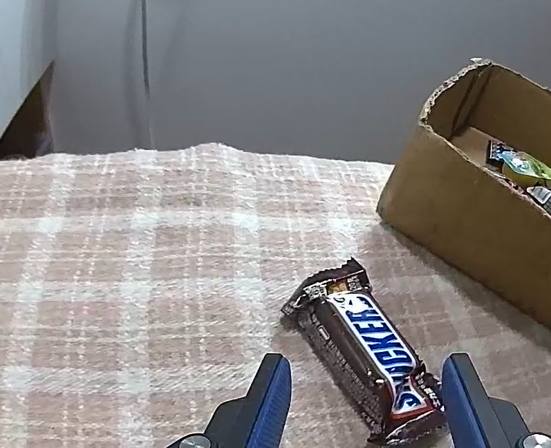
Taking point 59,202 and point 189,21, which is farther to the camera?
point 189,21

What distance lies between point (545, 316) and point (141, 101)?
603 mm

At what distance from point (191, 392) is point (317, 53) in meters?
0.55

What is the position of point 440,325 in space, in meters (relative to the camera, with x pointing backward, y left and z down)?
(-0.176, -0.073, 0.045)

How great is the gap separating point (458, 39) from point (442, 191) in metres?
0.52

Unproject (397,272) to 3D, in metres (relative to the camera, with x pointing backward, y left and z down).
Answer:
(-0.194, -0.057, 0.023)

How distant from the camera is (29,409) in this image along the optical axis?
123 mm

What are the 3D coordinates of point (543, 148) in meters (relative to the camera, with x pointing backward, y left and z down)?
(-0.274, -0.201, -0.062)

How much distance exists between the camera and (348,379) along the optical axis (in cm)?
14.3

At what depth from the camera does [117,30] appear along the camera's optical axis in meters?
0.53

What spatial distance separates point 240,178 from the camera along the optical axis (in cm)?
21.8

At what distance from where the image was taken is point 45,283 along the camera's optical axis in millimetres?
158

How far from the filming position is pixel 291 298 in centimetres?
16.8

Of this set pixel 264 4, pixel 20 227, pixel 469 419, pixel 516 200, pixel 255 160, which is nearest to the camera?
pixel 469 419

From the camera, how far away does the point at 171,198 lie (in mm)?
200

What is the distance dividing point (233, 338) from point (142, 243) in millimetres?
59

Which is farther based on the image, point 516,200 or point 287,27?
point 287,27

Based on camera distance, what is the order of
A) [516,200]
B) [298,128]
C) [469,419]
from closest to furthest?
[469,419]
[516,200]
[298,128]

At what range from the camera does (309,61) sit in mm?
595

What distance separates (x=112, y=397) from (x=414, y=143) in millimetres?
160

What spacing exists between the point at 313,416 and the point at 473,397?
0.233 ft

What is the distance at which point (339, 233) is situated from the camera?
20.6 centimetres

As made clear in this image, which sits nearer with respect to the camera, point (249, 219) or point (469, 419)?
point (469, 419)
